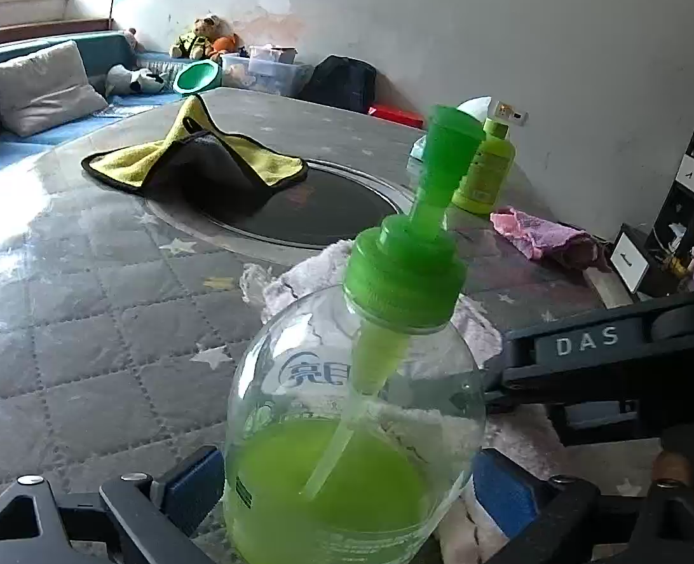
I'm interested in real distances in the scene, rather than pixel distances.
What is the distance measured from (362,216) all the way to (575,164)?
93.77 inches

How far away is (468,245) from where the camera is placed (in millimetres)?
490

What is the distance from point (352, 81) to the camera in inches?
92.11

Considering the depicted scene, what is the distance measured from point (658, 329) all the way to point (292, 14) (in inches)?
107.33

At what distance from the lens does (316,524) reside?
111 millimetres

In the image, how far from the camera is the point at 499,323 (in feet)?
1.186

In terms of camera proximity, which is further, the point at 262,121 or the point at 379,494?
the point at 262,121

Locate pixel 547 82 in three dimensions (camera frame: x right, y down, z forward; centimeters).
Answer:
(106.7, -110.9, 224.1)

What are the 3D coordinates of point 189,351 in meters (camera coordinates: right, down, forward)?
(-0.090, 0.038, 0.257)

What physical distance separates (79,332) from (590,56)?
105.80 inches

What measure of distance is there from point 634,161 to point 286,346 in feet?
9.353

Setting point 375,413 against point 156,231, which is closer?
point 375,413

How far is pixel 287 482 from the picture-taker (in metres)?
0.111

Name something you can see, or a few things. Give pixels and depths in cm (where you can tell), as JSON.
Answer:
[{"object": "towel", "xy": [283, 278]}, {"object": "yellow-and-black cloth", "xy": [194, 165], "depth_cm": 43.6}, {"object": "pink-purple cloth", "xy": [537, 229], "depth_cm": 51.3}, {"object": "round dark inset", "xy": [322, 202], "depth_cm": 51.1}, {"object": "clear pump bottle", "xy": [347, 433]}]

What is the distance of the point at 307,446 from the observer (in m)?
0.109

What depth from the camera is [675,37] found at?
1.906 m

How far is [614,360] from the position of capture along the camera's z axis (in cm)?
13.3

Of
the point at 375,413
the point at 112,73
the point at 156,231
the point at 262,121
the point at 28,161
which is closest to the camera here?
the point at 375,413
